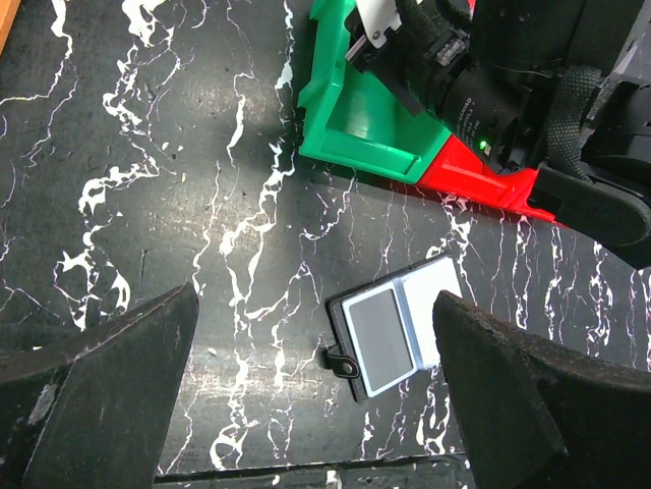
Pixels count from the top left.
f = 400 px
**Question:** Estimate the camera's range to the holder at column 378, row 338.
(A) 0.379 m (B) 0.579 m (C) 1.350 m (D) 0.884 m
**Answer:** A

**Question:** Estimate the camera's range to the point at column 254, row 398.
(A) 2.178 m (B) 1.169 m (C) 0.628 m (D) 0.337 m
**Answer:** D

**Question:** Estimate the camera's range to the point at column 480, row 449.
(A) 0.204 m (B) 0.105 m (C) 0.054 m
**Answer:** B

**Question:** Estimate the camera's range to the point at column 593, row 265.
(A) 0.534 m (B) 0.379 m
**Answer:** A

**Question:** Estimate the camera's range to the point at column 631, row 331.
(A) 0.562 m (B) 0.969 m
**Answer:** A

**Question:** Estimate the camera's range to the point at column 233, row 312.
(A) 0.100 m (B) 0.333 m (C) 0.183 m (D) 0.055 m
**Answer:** B

